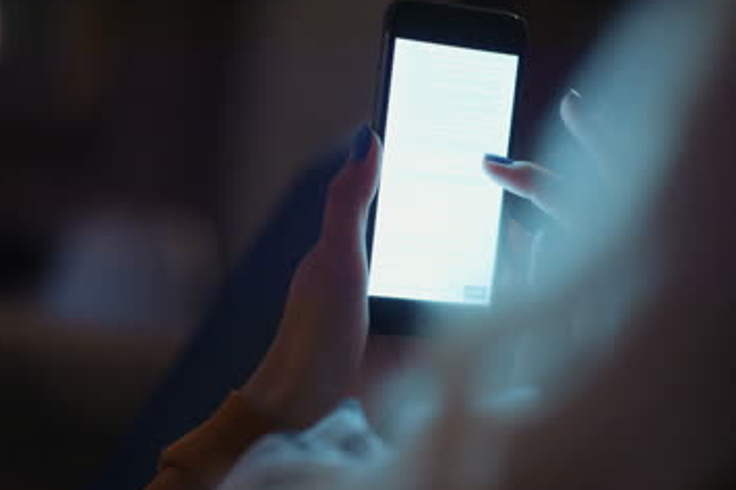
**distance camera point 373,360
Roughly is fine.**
0.49 m.

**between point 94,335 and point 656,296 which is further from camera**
Point 94,335.

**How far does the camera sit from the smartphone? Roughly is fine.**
0.50 m.

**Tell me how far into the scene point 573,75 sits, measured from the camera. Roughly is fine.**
0.57 m.

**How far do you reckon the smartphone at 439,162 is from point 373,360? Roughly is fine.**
0.08 m.

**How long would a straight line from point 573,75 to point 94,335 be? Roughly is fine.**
0.27 m.

